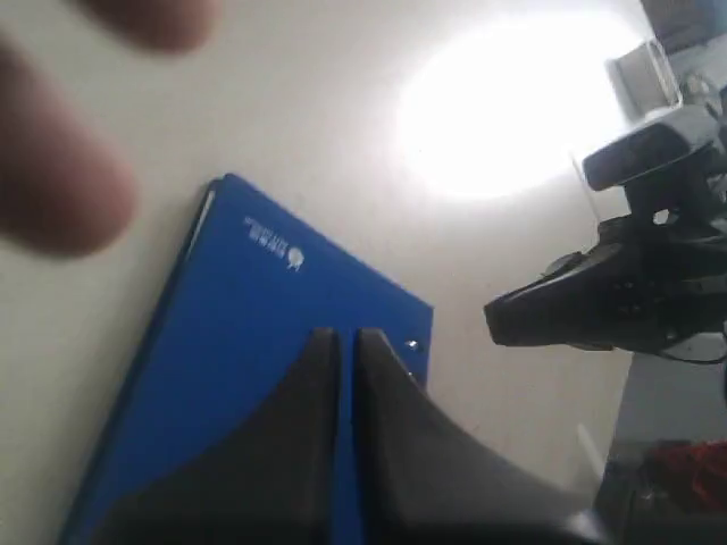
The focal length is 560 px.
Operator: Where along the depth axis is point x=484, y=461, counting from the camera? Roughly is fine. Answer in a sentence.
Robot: It's about 7 centimetres away.
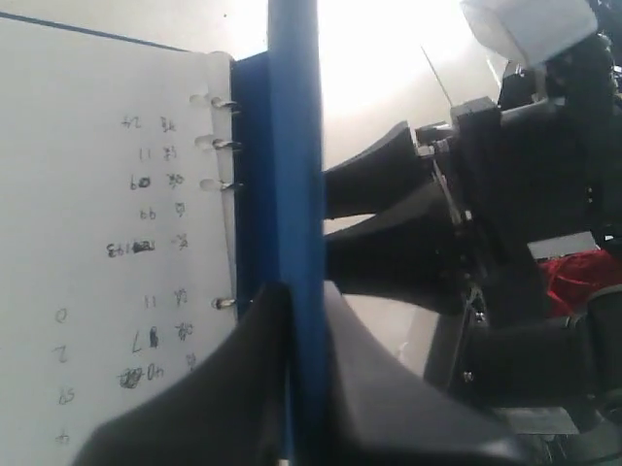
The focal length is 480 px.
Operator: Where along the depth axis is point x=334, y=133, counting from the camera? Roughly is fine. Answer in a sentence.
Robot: It's about 42 centimetres away.
